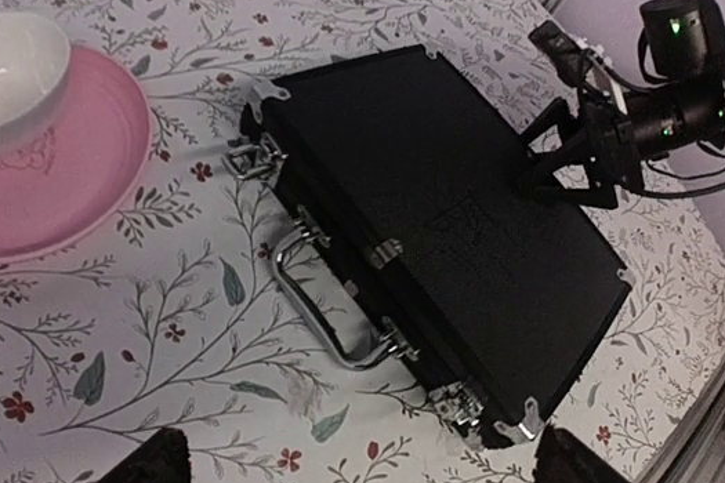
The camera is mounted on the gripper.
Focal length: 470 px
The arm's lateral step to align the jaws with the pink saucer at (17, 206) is 23.1 cm left.
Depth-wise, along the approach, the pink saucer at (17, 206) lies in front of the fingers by 17.3 cm.
